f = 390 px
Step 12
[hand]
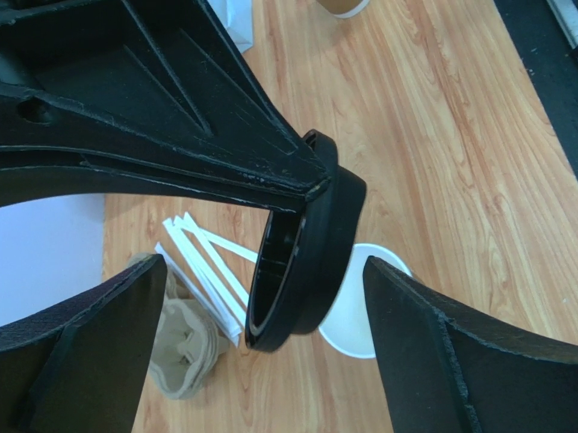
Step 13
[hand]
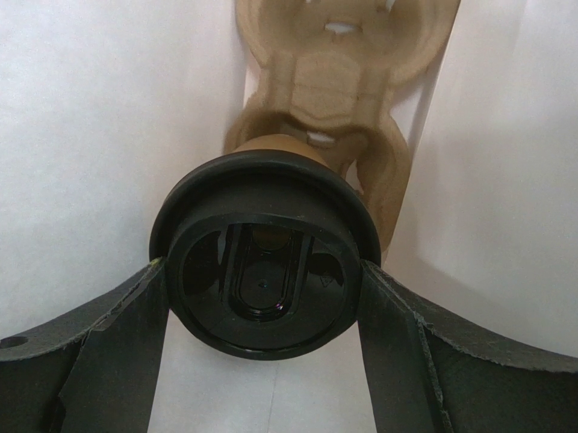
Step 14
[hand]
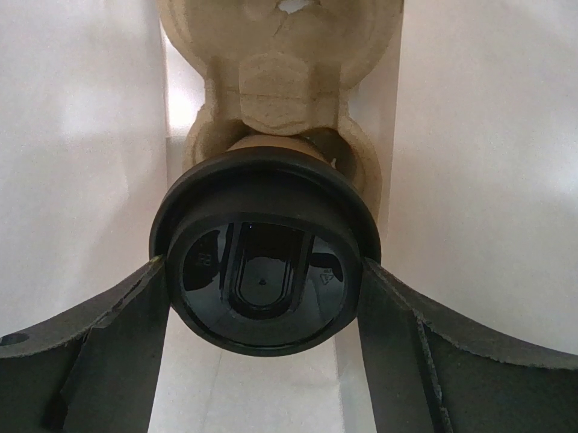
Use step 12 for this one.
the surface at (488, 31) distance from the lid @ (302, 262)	39.3 cm
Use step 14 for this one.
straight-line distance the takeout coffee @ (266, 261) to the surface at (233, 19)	10.5 cm
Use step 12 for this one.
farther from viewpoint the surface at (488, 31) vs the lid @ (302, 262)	The surface at (488, 31)
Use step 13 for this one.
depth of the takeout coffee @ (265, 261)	14.0 cm
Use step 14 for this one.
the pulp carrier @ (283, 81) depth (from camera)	16.8 cm
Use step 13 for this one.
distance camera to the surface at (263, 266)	14.0 cm
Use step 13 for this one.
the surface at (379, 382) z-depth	11.2 cm
